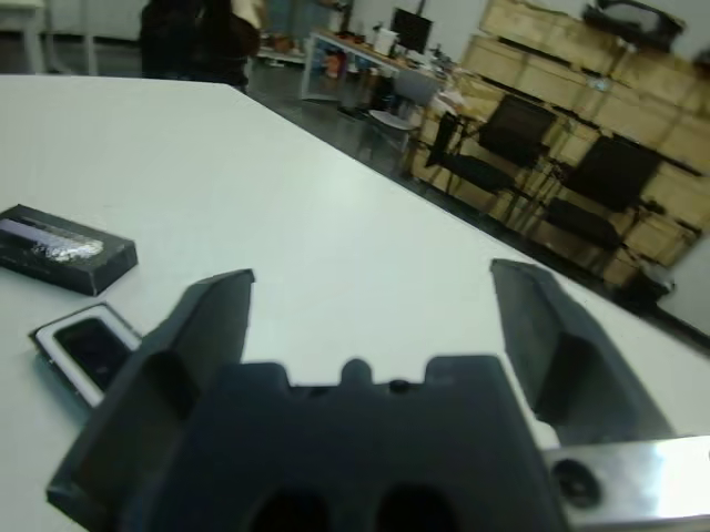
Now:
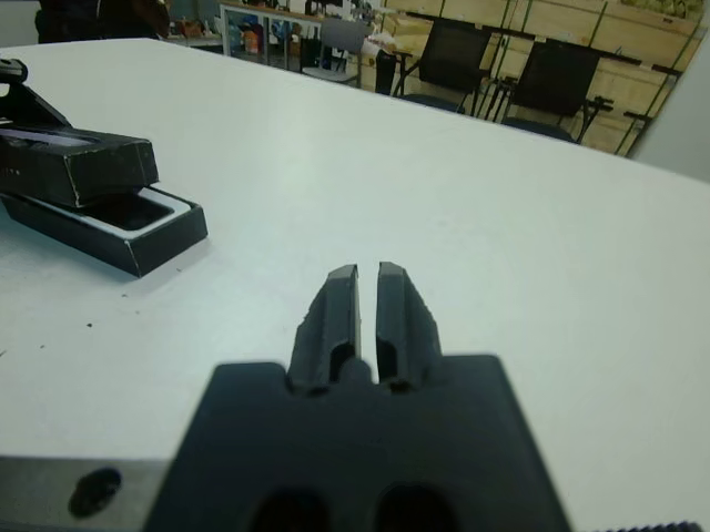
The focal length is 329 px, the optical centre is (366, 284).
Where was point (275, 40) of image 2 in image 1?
[355, 69]
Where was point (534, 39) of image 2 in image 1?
[600, 131]
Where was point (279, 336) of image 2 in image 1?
out of view
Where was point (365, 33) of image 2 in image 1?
[437, 89]
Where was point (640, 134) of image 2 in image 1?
[688, 246]
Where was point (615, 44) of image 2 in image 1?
[681, 154]
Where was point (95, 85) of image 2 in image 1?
[163, 155]
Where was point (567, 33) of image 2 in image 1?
[635, 133]
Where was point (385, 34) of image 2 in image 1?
[456, 94]
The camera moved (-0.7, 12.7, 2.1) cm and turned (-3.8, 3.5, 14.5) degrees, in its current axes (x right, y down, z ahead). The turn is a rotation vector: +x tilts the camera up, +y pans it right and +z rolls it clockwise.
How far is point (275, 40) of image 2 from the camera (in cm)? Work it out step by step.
In image 1: (355, 69)
Lens distortion: small
Corrected for the turn = (355, 69) rotated by (3.8, -3.5, -14.5) degrees = (275, 47)
Disparity in y = 47 - 40 = 7 px, too small to triangulate
Estimated depth ≈ 417.3 cm
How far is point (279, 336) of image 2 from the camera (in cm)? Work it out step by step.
In image 1: out of view, so can't triangulate
Estimated depth ≈ 15.6 cm
